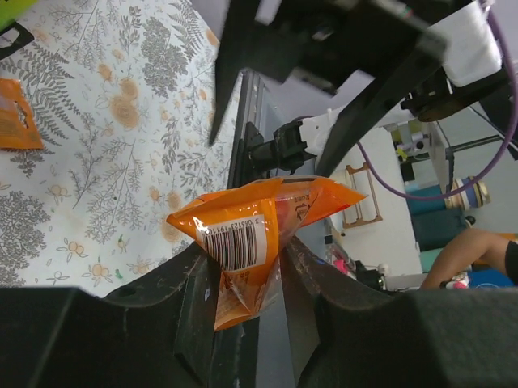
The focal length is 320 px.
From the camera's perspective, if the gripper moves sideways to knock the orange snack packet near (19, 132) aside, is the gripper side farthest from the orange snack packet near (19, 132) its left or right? right
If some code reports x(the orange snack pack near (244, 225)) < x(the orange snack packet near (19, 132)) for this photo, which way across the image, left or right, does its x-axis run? left
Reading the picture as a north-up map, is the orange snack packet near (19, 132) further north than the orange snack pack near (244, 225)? yes
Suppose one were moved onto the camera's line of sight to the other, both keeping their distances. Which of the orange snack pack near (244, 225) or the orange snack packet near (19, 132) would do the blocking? the orange snack pack
